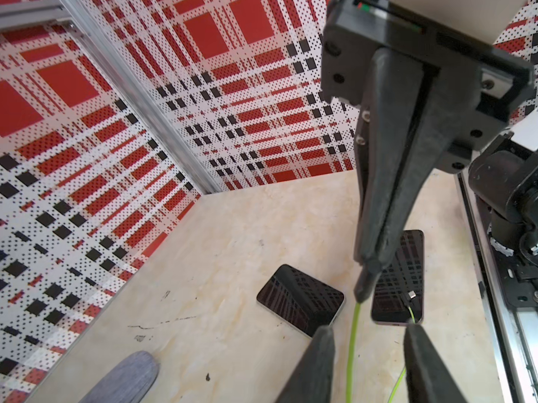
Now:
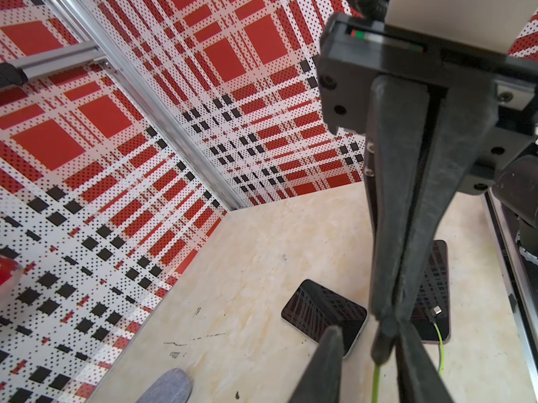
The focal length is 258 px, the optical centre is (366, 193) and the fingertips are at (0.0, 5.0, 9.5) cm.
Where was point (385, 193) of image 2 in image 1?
[378, 154]
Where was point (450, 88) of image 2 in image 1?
[442, 68]
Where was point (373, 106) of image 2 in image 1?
[372, 76]
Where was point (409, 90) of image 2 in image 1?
[406, 65]
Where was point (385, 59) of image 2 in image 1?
[387, 33]
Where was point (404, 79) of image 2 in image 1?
[403, 54]
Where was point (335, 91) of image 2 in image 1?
[338, 59]
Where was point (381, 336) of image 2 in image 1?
[365, 274]
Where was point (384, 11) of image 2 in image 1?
out of view
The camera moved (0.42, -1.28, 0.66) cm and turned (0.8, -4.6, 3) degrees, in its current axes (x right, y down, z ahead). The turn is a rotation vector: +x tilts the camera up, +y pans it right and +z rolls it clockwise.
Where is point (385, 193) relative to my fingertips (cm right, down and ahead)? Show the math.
Same point in image 1: (378, 154)
Lens distortion: small, but non-square pixels can throw off triangulation
Depth by eye ≈ 9.2 cm
Right of the camera = (x − centre x) × depth ÷ focal length = (385 − 366) × 9.2 ÷ 258 = 0.7 cm
Down from the camera = (y − centre y) × depth ÷ focal length = (193 − 193) × 9.2 ÷ 258 = 0.0 cm
From the fingertips = (right, down, depth) − fingertips = (0.7, 0.0, 9.2) − (0.0, 5.0, 9.5) = (0.7, -5.0, -0.3) cm
Between the fingers? no
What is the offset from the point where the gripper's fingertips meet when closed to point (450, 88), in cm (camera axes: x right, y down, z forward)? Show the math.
Same point in image 1: (442, 68)
Lens distortion: small
Without the rotation = (442, 68) rotated by (-0.8, 4.6, -3) degrees = (458, 65)
Parallax in y = 65 − 88 = -23 px
Pixels from centre = 65 − 193 = -128 px
Depth = (focal length × move down − pixels from centre × move ahead) ÷ parallax = (258 × (-1.28) − (-128) × 0.66) ÷ (-23) = (-330.24 − (-84.48)) ÷ (-23) = -245.76 ÷ (-23) = 10.7 cm
Right of the camera ≈ 3.5 cm
Down from the camera ≈ -4.1 cm
From the fingertips = (right, down, depth) − fingertips = (3.5, -4.1, 10.7) − (0.0, 5.0, 9.5) = (3.5, -9.1, 1.2) cm
Between the fingers? no
